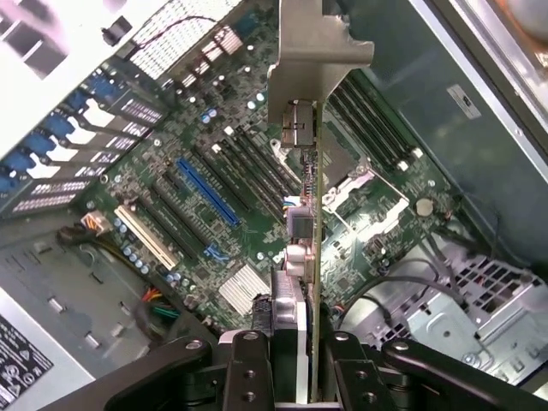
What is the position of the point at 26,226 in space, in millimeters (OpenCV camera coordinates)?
(-210, 15, 284)

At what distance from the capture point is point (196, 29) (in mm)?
290

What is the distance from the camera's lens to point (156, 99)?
12.09 inches

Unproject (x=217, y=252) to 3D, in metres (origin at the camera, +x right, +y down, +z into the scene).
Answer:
(-0.060, 0.047, 0.368)

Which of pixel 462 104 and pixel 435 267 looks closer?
pixel 462 104

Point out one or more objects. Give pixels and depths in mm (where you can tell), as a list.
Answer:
- gpu [312,214]
- motherboard [256,282]: 371 mm

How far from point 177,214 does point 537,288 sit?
35.2cm

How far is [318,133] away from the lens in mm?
117

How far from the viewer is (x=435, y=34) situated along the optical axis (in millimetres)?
210

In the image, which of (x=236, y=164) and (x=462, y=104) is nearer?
(x=462, y=104)

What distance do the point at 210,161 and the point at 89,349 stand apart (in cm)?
20.3

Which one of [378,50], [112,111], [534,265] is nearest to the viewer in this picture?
[112,111]

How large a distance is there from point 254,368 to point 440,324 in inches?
10.79

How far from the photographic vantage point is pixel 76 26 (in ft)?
1.163

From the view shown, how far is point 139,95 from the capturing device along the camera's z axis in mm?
265

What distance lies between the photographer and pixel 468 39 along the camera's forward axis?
0.208 meters

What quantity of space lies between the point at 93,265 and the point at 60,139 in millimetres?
131

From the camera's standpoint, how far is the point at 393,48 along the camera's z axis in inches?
10.86
